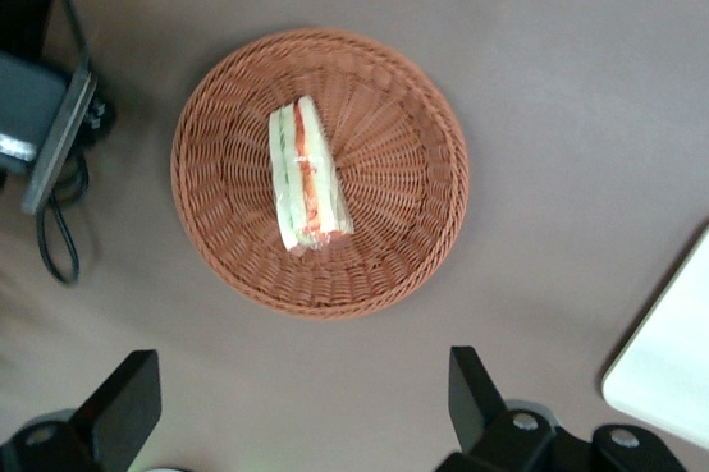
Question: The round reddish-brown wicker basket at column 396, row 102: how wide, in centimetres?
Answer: roughly 29.3 cm

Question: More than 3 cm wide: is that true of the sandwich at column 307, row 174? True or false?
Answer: true

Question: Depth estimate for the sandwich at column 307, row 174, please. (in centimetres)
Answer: Roughly 44.2 cm.

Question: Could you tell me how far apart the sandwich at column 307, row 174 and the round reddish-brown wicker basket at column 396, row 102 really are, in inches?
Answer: Estimated: 4.9 in.

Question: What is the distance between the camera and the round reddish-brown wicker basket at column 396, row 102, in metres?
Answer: Looks like 0.502 m.

